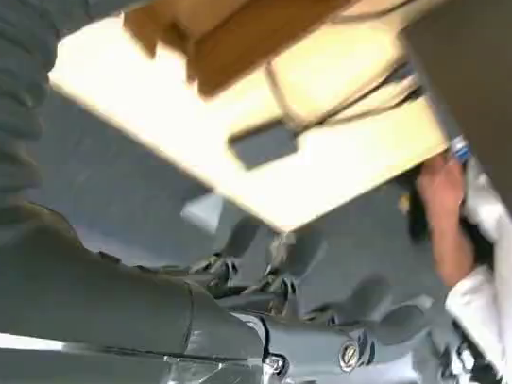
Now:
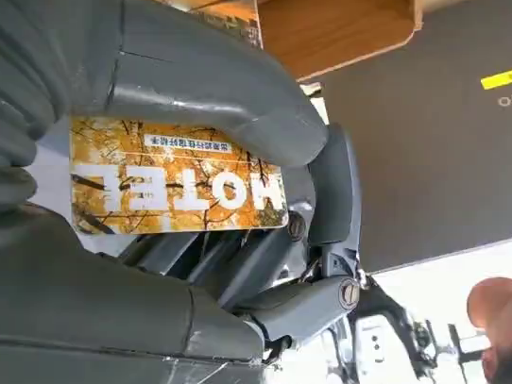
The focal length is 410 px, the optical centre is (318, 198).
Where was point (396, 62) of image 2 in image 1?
[500, 5]
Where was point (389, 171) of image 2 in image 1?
out of view
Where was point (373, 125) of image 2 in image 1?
[488, 69]
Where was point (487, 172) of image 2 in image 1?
out of view
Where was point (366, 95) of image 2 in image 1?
[471, 47]
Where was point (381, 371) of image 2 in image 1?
out of view
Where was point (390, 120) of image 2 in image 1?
[510, 58]
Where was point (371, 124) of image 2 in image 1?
[486, 69]
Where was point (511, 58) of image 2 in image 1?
out of view
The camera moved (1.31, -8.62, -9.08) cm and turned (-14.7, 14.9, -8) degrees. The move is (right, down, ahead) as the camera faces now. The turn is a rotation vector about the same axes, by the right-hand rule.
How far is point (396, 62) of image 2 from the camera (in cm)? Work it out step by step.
Same point in image 1: (500, 5)
Lens distortion: small
Corrected for the turn = (500, 5) rotated by (14.7, -14.9, 8) degrees = (435, -94)
Disparity in y = -94 - 62 = -156 px
Pixels from centre = -94 - 198 = -292 px
Depth = (focal length * move down - pixels from centre * move ahead) / disparity = (410 * (-8.62) - (-292) * (-9.08)) / (-156) = (-3534.2 - 2651.36) / (-156) = -6185.56 / (-156) = 39.7 cm
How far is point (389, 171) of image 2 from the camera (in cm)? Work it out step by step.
Same point in image 1: out of view, so can't triangulate
Estimated depth ≈ 35.2 cm
